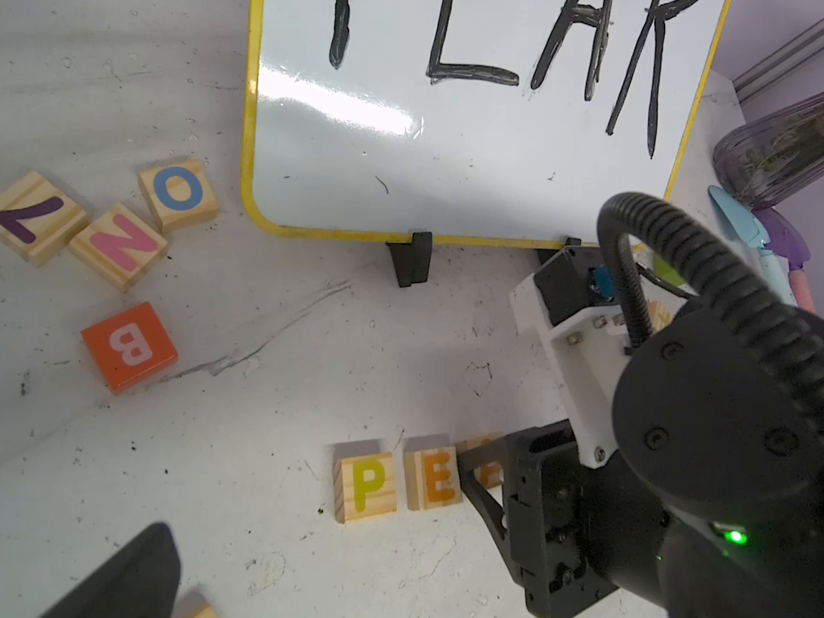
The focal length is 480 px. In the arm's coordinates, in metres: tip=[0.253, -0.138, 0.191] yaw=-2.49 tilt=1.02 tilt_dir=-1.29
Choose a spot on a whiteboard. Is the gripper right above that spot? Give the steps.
Whiteboard: pixel (401, 130)
Where the gripper would land: (245, 538)
Offset right in the image ≈ 0.044 m
Offset up in the image ≈ 0.203 m
Image right, in the arm's axes = (cos(yaw), sin(yaw)) = (cos(-2.49), sin(-2.49)) = (-0.795, -0.606)
Image up, in the arm's axes = (-sin(yaw), cos(yaw)) = (0.606, -0.795)
Move = offset right × image right + offset up × image up = 0.044 × (-0.795, -0.606) + 0.203 × (0.606, -0.795) = (0.088, -0.188) m
Target = tip + move = (0.253, -0.138) + (0.088, -0.188) = (0.341, -0.326) m
Distance to move = √(0.088² + (-0.188)²) = 0.208 m
Lined up (within 0.02 m)? 0.208 ≥ 0.02, so no
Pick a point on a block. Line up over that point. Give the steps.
Block: pixel (35, 219)
Where the gripper would land: (245, 538)
Offset right in the image ≈ -0.114 m
Offset up in the image ≈ 0.124 m
Image right, in the arm's axes = (cos(yaw), sin(yaw)) = (cos(-2.49), sin(-2.49)) = (-0.795, -0.606)
Image up, in the arm's axes = (-sin(yaw), cos(yaw)) = (0.606, -0.795)
Move = offset right × image right + offset up × image up = -0.114 × (-0.795, -0.606) + 0.124 × (0.606, -0.795) = (0.166, -0.029) m
Target = tip + move = (0.253, -0.138) + (0.166, -0.029) = (0.419, -0.167) m
Distance to move = √(0.166² + (-0.029)²) = 0.169 m
Already lined up (within 0.02 m)? 0.169 ≥ 0.02, so no
